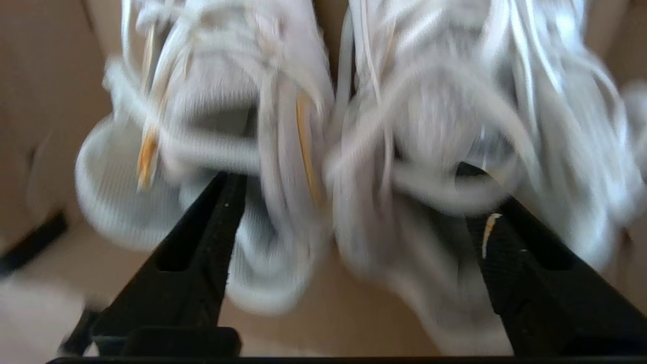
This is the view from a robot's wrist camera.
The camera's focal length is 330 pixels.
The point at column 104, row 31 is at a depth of 21 centimetres.
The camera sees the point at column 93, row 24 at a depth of 21 centimetres.
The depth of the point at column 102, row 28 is 21 centimetres.
